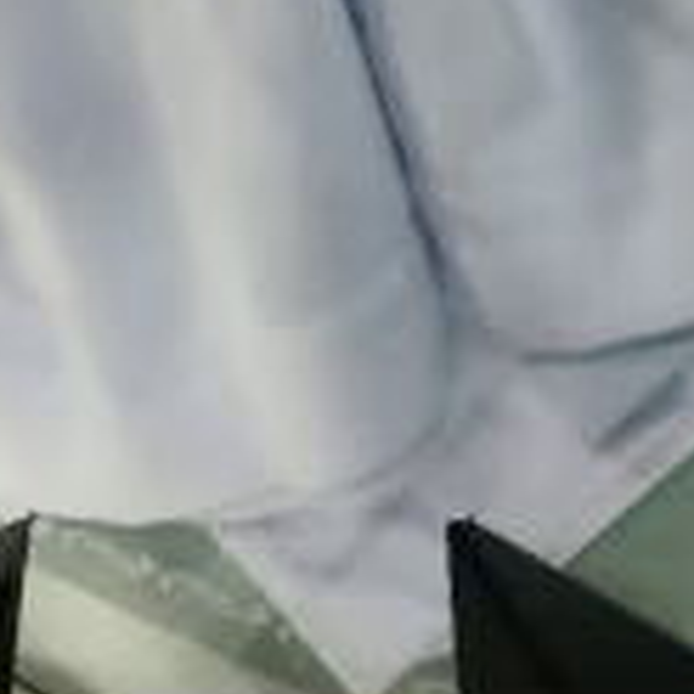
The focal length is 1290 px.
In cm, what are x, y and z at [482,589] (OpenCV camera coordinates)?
(1.8, 3.3, 18.0)

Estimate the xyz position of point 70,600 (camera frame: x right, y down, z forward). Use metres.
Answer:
(-0.073, 0.068, 0.341)

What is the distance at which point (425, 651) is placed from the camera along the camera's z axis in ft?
0.823

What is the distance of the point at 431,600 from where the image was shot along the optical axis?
0.239 metres

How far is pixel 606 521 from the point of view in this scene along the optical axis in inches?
7.94

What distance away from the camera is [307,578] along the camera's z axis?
0.261 meters

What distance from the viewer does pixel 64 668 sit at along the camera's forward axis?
14.53 inches

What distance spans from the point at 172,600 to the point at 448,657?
8.5 centimetres

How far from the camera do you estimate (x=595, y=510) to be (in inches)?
7.91

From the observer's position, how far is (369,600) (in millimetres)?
251

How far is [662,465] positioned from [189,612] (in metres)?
0.149

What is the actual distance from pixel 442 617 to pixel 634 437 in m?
0.068

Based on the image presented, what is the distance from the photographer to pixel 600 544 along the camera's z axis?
20.6 centimetres

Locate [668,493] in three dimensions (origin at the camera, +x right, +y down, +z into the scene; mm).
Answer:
(46, 21, 191)

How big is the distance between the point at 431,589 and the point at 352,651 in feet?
0.129

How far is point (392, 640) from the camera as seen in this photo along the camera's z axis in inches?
10.03

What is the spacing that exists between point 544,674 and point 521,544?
0.182ft
